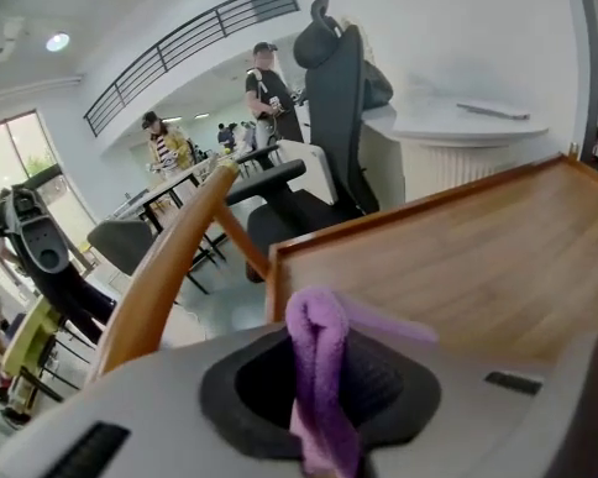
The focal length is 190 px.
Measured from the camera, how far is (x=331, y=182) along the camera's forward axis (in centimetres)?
66.4

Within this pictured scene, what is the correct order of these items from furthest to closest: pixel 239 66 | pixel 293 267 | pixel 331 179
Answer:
1. pixel 239 66
2. pixel 331 179
3. pixel 293 267

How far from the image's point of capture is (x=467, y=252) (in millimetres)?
138

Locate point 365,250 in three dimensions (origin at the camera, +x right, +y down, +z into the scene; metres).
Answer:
(0.070, 0.012, 0.191)

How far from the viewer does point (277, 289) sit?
20.4 cm

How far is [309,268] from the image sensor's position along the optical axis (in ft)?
0.681

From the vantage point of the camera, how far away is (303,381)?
8.8cm

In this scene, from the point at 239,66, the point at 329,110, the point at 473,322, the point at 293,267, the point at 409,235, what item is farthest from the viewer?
the point at 239,66

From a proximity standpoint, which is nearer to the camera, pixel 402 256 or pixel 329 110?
pixel 402 256

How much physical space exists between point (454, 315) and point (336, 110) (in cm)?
58.5

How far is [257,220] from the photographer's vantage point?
840 mm

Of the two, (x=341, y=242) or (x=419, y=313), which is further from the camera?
(x=341, y=242)

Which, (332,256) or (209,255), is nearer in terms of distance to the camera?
(332,256)

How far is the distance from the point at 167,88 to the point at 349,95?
14.027ft

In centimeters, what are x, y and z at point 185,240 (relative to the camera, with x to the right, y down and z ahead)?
(-7.5, 0.1, 11.4)

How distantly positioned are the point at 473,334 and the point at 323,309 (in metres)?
0.120

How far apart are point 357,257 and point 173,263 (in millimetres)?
162

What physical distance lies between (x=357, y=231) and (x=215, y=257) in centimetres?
149.1

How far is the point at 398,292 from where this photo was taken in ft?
0.475

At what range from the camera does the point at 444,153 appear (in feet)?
0.903

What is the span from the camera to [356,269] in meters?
0.179

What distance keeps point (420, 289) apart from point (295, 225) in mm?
355

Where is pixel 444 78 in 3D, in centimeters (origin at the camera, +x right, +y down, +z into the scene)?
(64.9, -73.2, 52.8)
